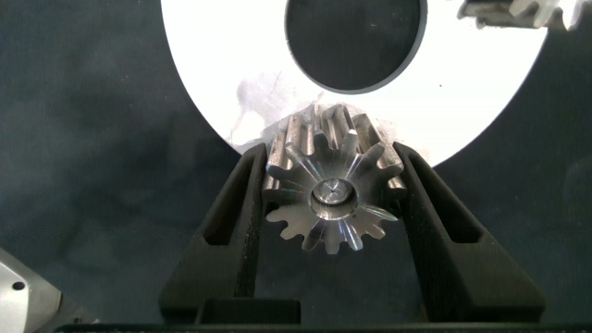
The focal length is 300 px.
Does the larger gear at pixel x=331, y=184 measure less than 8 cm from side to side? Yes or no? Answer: Yes.
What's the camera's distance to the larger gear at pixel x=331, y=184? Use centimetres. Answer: 10.5 cm.
